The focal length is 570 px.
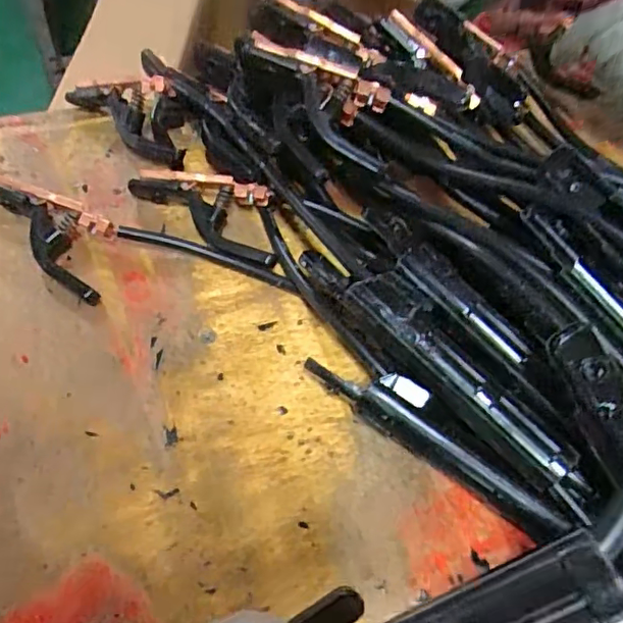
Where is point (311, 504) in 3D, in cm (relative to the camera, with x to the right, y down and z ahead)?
(0.0, 11.3, 32.6)

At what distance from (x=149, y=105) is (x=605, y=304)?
34.6 centimetres

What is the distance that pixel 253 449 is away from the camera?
0.338 metres

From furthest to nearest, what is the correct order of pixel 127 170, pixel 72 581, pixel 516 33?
pixel 516 33 > pixel 127 170 > pixel 72 581

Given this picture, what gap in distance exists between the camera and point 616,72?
17.91 inches

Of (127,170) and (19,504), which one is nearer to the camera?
(19,504)

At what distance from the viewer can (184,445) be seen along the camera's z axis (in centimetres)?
33.5

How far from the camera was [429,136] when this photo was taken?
39.4cm

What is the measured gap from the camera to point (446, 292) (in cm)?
34.3

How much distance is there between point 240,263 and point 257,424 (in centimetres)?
11.8

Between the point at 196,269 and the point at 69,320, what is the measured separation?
0.091 meters

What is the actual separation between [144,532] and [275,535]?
7.4 centimetres

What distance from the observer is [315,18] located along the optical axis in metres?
0.412

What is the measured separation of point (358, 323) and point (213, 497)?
0.139 meters

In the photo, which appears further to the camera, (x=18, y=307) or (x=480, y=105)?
(x=480, y=105)

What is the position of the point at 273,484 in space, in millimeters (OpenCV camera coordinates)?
(-22, 103, 329)

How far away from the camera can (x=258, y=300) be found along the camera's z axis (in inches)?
15.51

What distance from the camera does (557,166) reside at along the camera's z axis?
334 mm

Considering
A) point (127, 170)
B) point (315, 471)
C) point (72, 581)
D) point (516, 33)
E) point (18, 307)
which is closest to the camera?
point (72, 581)

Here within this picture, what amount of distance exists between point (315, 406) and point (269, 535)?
0.276 ft

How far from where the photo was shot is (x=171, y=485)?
12.65 inches

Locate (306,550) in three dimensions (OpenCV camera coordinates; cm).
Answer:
(-0.3, 13.5, 31.1)

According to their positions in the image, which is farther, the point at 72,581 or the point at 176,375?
the point at 176,375
